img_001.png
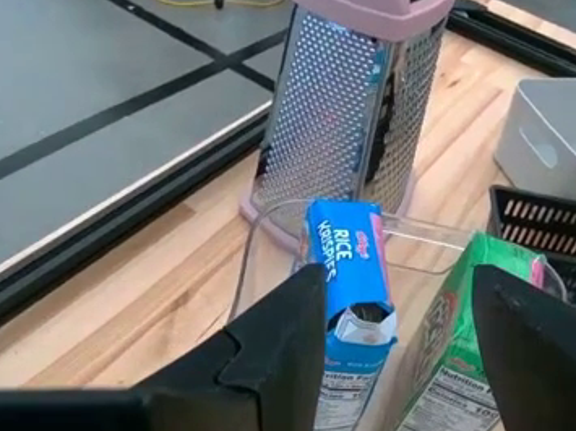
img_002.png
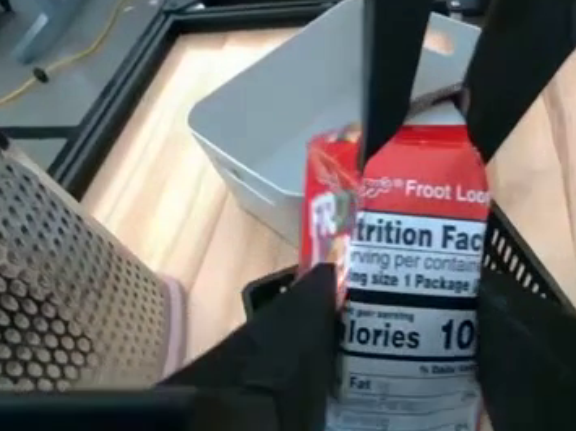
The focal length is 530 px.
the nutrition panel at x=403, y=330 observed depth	0.09 meters
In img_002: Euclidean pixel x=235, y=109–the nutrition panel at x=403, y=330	0.33 meters
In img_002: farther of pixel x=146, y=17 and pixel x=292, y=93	pixel x=146, y=17
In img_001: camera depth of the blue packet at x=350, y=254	0.23 meters
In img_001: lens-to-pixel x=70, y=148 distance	1.71 meters
